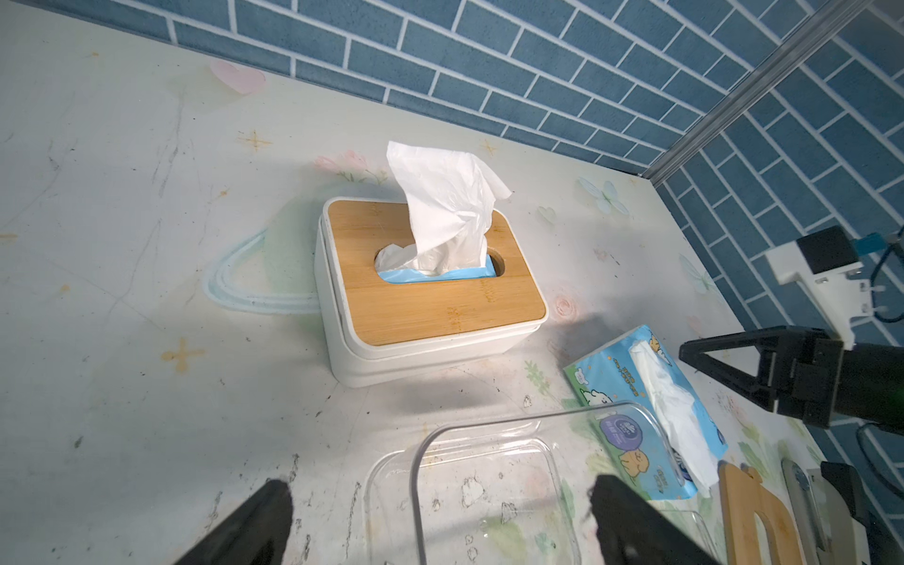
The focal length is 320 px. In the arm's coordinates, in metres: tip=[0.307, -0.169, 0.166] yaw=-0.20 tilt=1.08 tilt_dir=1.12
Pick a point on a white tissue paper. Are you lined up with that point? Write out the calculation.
White tissue paper: pixel (450, 185)
Going straight down, the gripper lands at: (347, 500)
Offset right in the image ≈ 0.015 m
Offset up in the image ≈ 0.155 m
Image right, in the arm's axes = (cos(yaw), sin(yaw)) = (cos(-0.20), sin(-0.20)) = (0.980, -0.199)
Image up, in the arm's axes = (-sin(yaw), cos(yaw)) = (0.199, 0.980)
Move = offset right × image right + offset up × image up = 0.015 × (0.980, -0.199) + 0.155 × (0.199, 0.980) = (0.046, 0.149) m
New position = tip + move = (0.307, -0.169) + (0.046, 0.149) = (0.353, -0.020) m
Length of the move = √(0.046² + 0.149²) = 0.156 m
Lined up (within 0.02 m)? 0.156 ≥ 0.02, so no
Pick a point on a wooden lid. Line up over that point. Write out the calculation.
Wooden lid: pixel (419, 310)
Going straight down, the gripper lands at: (347, 500)
Offset right in the image ≈ 0.021 m
Offset up in the image ≈ 0.105 m
Image right, in the arm's axes = (cos(yaw), sin(yaw)) = (cos(-0.20), sin(-0.20)) = (0.980, -0.199)
Image up, in the arm's axes = (-sin(yaw), cos(yaw)) = (0.199, 0.980)
Move = offset right × image right + offset up × image up = 0.021 × (0.980, -0.199) + 0.105 × (0.199, 0.980) = (0.041, 0.099) m
New position = tip + move = (0.307, -0.169) + (0.041, 0.099) = (0.348, -0.070) m
Length of the move = √(0.041² + 0.099²) = 0.107 m
Lined up to begin with (within 0.02 m)? 0.107 ≥ 0.02, so no
